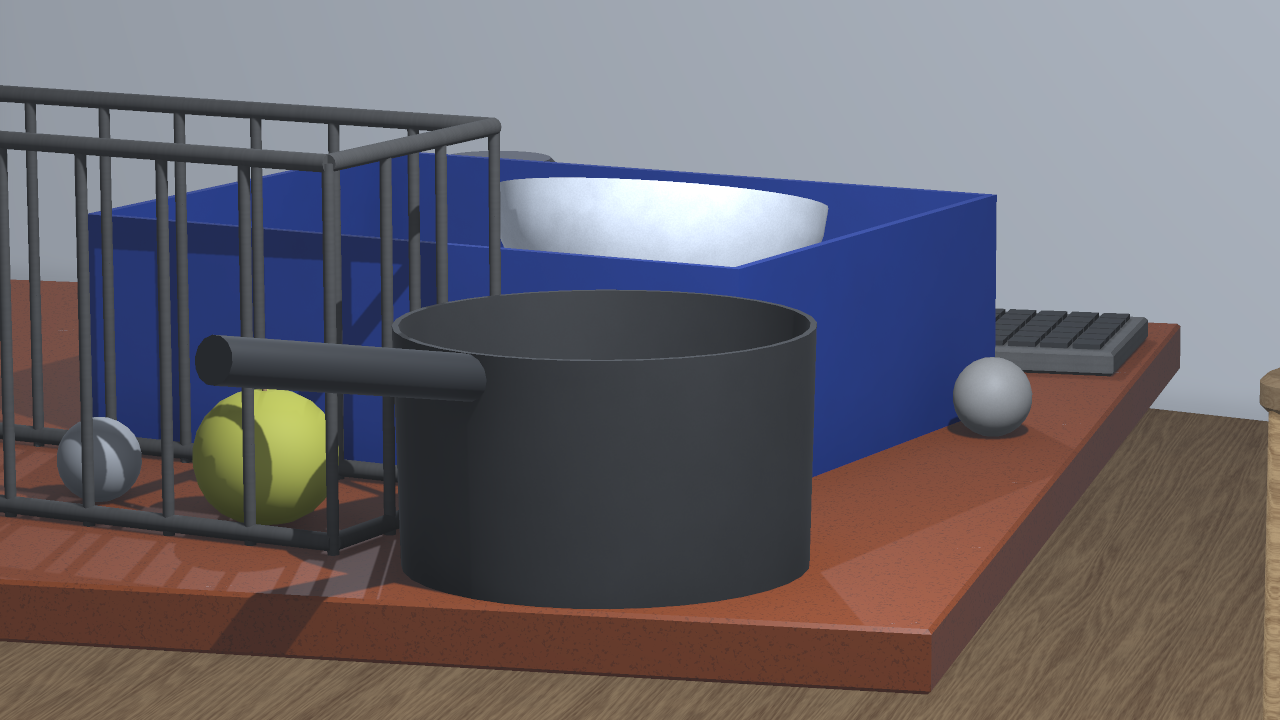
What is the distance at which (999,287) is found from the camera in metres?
6.23

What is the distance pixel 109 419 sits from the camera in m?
2.37

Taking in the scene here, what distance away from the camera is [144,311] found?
8.279ft

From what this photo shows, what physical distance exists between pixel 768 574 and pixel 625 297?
200mm

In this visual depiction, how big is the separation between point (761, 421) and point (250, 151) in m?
0.28

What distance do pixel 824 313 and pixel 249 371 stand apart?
1.623 ft

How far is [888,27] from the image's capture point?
626.9 cm

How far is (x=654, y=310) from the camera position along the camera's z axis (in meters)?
2.30

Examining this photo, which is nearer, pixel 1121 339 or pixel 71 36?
pixel 1121 339

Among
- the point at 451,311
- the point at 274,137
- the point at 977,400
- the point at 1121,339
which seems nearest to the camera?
the point at 451,311

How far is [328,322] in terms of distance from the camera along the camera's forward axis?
2.23 m

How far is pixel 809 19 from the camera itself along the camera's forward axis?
249.43 inches

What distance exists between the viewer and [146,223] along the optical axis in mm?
2514

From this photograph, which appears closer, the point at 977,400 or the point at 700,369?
the point at 700,369

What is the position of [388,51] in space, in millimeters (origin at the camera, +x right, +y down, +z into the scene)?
(-360, -442, 6733)

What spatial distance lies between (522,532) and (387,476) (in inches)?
6.61

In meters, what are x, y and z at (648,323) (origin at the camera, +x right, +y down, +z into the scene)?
(0.004, -0.018, 2.306)
